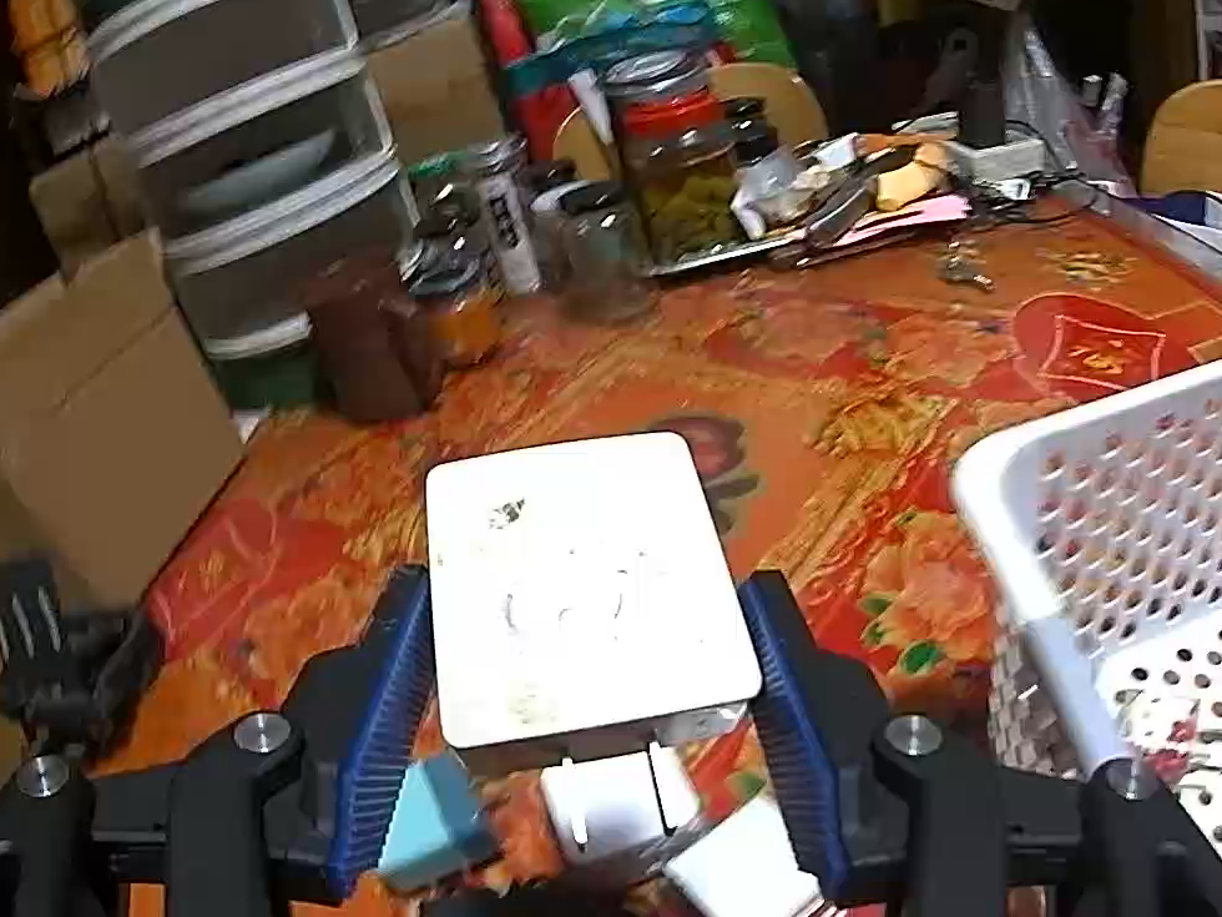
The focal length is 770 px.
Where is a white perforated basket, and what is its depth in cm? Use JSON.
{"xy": [1220, 401], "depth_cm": 19.1}
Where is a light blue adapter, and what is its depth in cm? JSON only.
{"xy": [434, 825], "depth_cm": 24.3}
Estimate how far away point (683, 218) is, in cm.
66.7
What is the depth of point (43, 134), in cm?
99.4
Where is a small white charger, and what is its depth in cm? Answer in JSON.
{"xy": [609, 806], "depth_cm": 23.2}
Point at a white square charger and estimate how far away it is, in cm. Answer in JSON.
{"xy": [584, 588], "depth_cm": 10.9}
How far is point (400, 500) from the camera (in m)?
0.493
